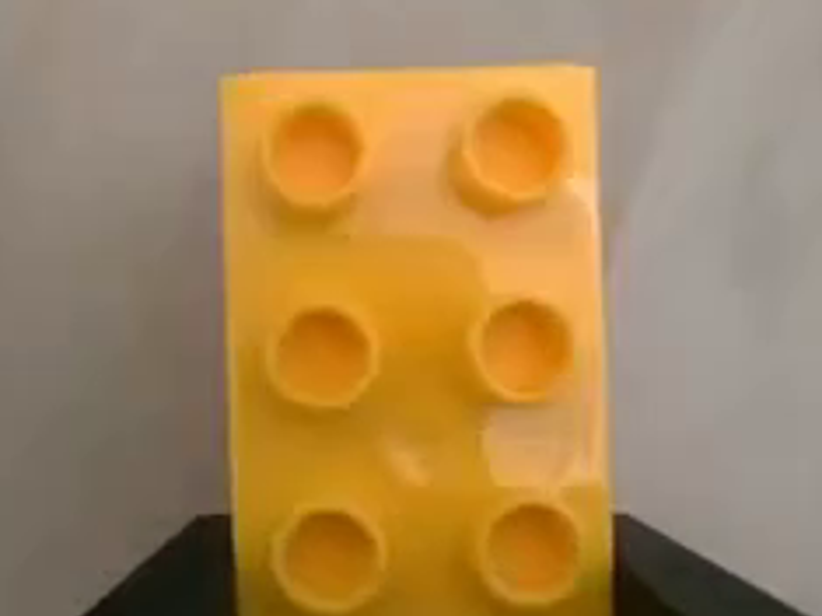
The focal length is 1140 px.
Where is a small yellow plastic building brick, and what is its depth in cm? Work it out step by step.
Position in the image: (414, 295)
Endpoints: (231, 456), (602, 443)
Size in the image = sqrt((602 - 231)^2 + (456 - 443)^2) = 371 px
Real size: about 3.0 cm
Distance = focal length * real size / size in the image = 1140 * 3.0 / 371 = 9.2 cm
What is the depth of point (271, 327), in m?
0.09
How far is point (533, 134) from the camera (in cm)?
9.5
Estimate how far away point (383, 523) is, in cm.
9.3
